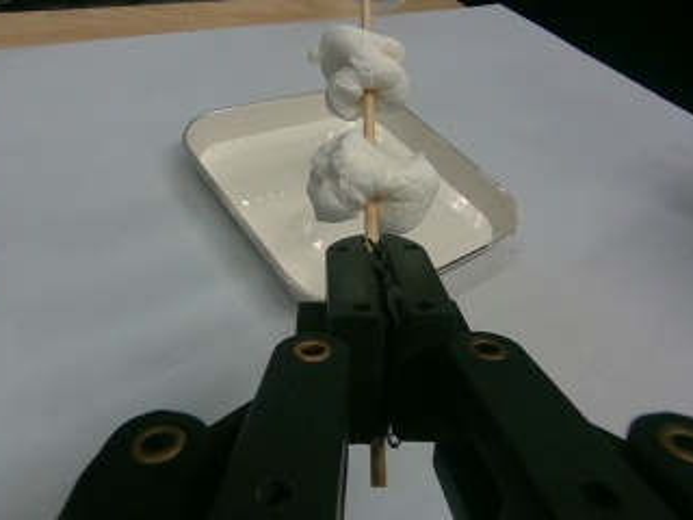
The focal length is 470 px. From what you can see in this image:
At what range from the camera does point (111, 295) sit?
0.193 meters

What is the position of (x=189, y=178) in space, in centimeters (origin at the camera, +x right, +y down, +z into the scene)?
(-8.5, -4.4, 25.2)

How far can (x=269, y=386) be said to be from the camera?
2.53 inches

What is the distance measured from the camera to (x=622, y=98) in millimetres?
462

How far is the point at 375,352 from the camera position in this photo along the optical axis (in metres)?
0.079

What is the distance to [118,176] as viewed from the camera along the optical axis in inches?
9.49

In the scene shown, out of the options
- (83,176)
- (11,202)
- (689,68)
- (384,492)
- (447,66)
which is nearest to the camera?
(384,492)

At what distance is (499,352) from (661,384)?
0.679 ft

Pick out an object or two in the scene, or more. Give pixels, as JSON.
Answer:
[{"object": "skewer", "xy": [367, 107]}]

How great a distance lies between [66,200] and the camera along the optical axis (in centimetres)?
22.2

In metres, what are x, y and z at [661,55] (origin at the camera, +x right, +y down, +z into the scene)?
(0.512, -0.334, 0.782)

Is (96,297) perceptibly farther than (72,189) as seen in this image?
No

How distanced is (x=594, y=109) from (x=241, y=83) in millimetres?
314

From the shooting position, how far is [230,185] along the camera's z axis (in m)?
0.253

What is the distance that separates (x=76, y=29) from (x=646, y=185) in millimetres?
459

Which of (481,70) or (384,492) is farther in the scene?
(481,70)

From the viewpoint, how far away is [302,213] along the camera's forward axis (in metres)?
0.251

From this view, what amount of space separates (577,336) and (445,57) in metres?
0.298
